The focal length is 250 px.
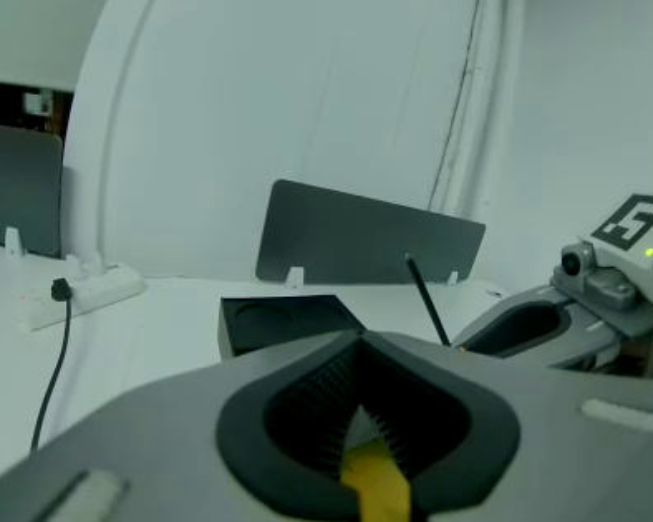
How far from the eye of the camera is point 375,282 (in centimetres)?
72.8

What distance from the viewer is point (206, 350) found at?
37.4cm

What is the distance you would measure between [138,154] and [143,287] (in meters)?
0.287

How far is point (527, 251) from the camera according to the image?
2.645 feet

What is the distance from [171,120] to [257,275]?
40.3 cm

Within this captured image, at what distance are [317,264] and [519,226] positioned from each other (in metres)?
0.818

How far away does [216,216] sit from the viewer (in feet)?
1.934

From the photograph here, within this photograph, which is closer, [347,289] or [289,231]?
[289,231]

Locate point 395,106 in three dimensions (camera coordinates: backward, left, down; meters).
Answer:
(-0.645, -0.205, -0.466)

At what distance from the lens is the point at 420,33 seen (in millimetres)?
562

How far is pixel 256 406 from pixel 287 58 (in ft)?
2.232

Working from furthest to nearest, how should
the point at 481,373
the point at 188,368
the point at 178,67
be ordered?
the point at 178,67 > the point at 188,368 > the point at 481,373

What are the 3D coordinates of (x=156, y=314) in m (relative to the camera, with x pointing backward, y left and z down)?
(-0.409, 0.295, 0.101)

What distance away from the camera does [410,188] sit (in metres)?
0.787

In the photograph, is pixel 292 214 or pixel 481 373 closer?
pixel 481 373

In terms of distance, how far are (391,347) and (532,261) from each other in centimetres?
103.9

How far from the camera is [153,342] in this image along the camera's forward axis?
0.351 metres

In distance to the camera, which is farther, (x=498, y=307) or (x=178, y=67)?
(x=178, y=67)

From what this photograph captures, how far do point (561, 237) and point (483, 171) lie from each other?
0.405 m

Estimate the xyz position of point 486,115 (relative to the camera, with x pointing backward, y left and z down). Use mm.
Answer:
(-795, -666, -590)

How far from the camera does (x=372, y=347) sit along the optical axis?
0.332ft

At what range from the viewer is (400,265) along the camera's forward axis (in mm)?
739

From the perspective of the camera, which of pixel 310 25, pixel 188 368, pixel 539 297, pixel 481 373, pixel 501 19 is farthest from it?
pixel 501 19
